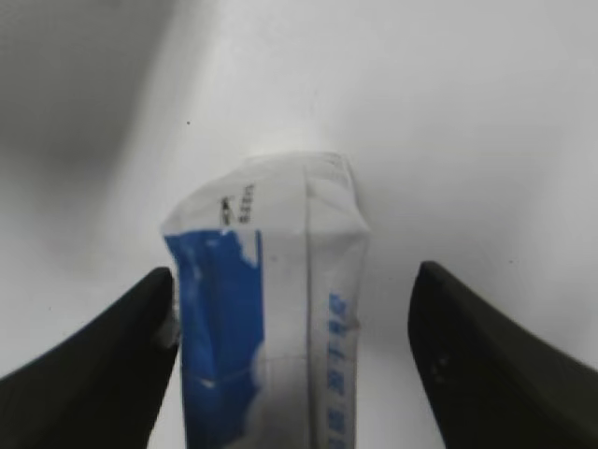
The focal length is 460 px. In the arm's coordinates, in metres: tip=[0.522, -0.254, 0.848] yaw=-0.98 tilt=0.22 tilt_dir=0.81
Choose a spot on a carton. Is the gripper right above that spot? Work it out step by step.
Carton: at (272, 310)
Going straight down, the gripper lands at: (296, 303)
Gap right in the picture ≈ -0.004 m
Gap up in the picture ≈ 0.014 m
Picture right, in the arm's axes = (cos(yaw), sin(yaw)) = (cos(-0.98), sin(-0.98)) = (0.557, -0.830)
Picture up, in the arm's axes = (-sin(yaw), cos(yaw)) = (0.830, 0.557)
Move = gap right × picture right + gap up × picture up = -0.004 × (0.557, -0.830) + 0.014 × (0.830, 0.557) = (0.009, 0.011) m
New position = tip + move = (0.522, -0.254) + (0.009, 0.011) = (0.531, -0.243) m
Length of the move = √(0.009² + 0.011²) = 0.014 m
Lined up (within 0.02 m)? 0.014 < 0.02, so yes
